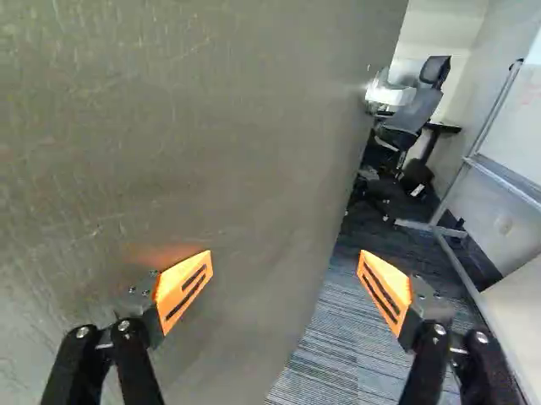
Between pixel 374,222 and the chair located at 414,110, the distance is 0.93 m.
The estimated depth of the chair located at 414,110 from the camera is 1.56 m.
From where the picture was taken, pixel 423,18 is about 1.99 m away.
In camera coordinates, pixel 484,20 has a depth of 1.85 m.
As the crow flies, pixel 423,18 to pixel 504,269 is 2.46 m.
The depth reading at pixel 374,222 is 1.76 m.
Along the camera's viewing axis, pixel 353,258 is 1.38 m out.
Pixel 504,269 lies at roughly 1.21 m from the camera.
